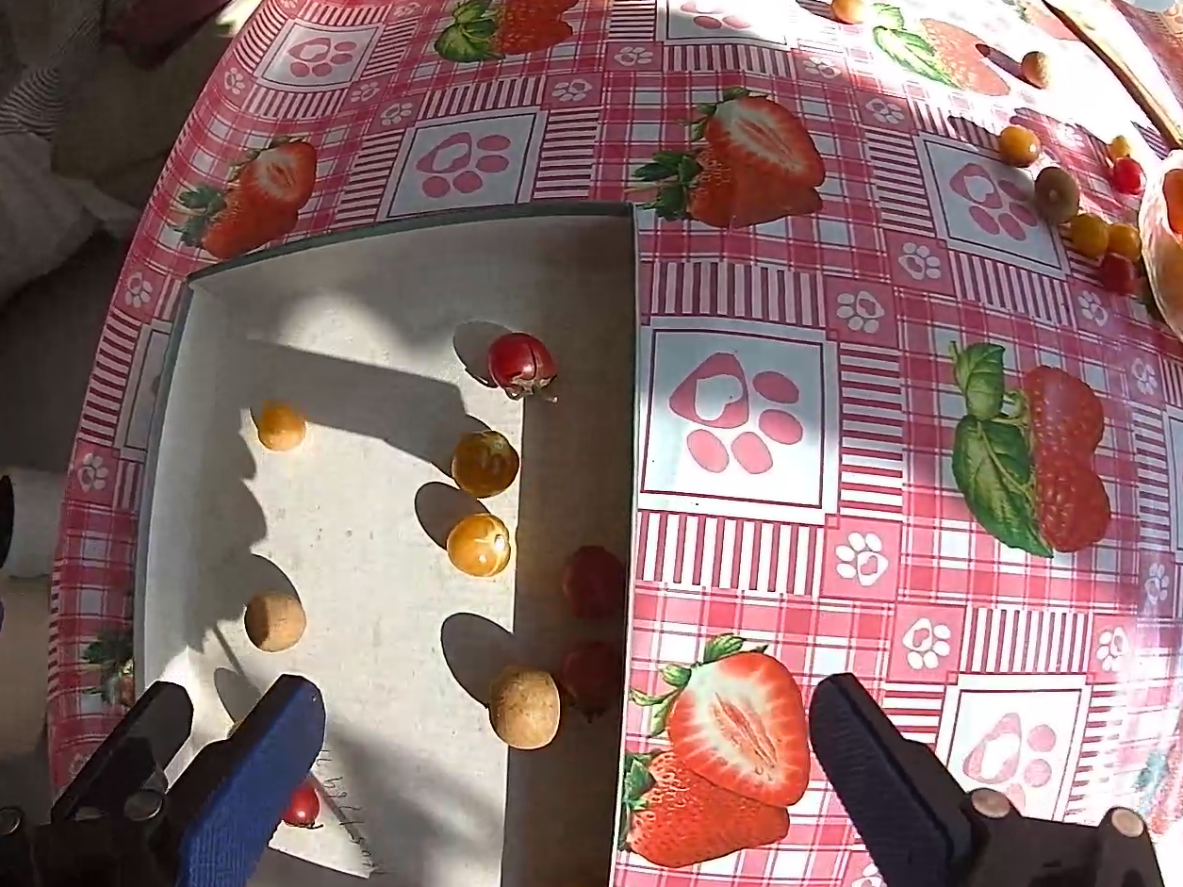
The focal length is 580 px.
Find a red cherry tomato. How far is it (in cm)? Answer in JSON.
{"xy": [591, 576], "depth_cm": 18.4}
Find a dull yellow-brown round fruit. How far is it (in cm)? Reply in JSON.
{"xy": [523, 695], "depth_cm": 17.5}
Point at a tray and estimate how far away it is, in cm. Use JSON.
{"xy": [371, 329], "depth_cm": 22.8}
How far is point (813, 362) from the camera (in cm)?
19.5
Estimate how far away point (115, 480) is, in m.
0.225
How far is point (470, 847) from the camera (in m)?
0.194
